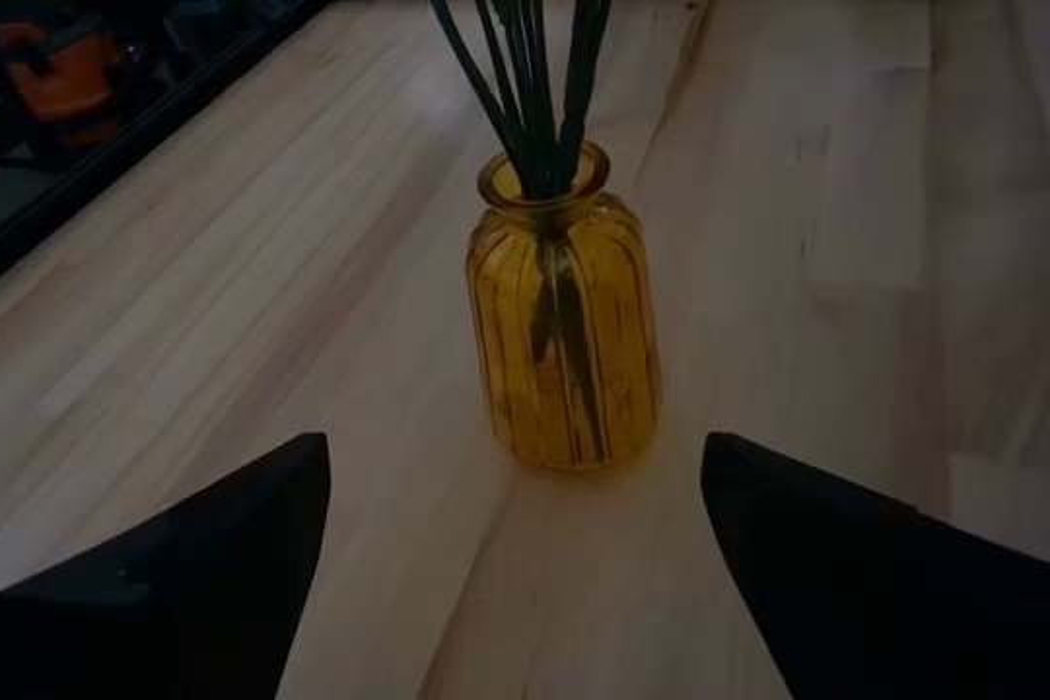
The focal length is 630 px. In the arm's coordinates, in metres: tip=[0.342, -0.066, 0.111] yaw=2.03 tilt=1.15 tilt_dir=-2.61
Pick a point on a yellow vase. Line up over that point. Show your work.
Yellow vase: at (557, 251)
Going straight down, the gripper lands at: (553, 688)
Offset right in the image ≈ 0.014 m
Offset up in the image ≈ 0.089 m
Image right, in the arm's axes = (cos(yaw), sin(yaw)) = (cos(2.03), sin(2.03)) = (-0.443, 0.896)
Image up, in the arm's axes = (-sin(yaw), cos(yaw)) = (-0.896, -0.443)
Move = offset right * image right + offset up * image up = 0.014 * (-0.443, 0.896) + 0.089 * (-0.896, -0.443) = (-0.086, -0.027) m
Target = tip + move = (0.342, -0.066) + (-0.086, -0.027) = (0.256, -0.093) m
Distance to move = sqrt((-0.086)^2 + (-0.027)^2) = 0.090 m
Lined up before the move (within 0.02 m)? 0.090 >= 0.02, so no
